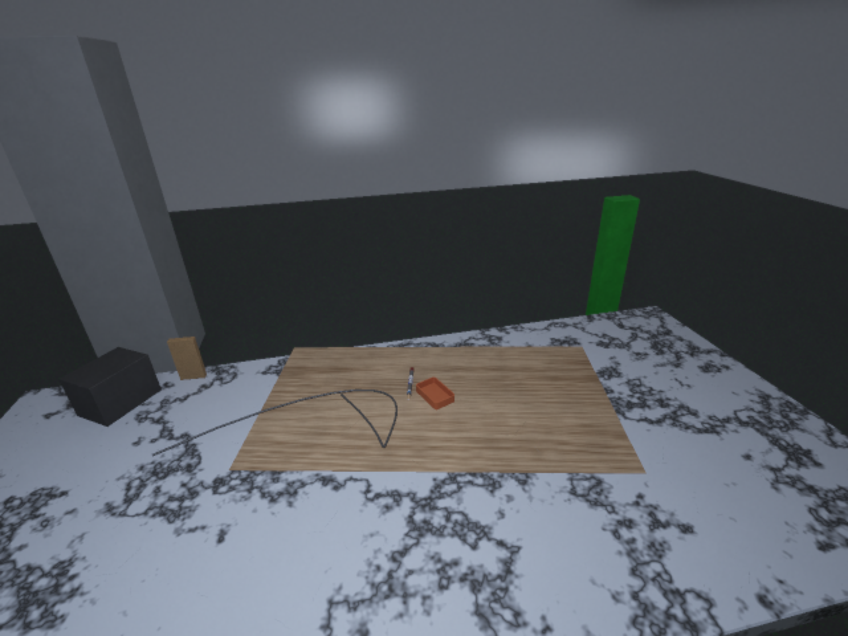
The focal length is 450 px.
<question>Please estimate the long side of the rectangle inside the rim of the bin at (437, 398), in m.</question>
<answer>0.061</answer>
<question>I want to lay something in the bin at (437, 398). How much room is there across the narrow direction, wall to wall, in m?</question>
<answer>0.038</answer>
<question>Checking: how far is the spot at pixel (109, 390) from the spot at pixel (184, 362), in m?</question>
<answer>0.127</answer>
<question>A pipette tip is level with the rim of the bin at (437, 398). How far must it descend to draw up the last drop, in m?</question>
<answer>0.012</answer>
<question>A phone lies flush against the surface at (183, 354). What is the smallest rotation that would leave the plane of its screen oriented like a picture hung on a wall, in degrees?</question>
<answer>0</answer>
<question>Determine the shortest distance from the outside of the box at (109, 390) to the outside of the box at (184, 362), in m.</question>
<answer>0.036</answer>
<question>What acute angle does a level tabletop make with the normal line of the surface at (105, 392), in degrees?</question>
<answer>0</answer>
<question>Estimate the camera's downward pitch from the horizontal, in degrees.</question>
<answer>29</answer>
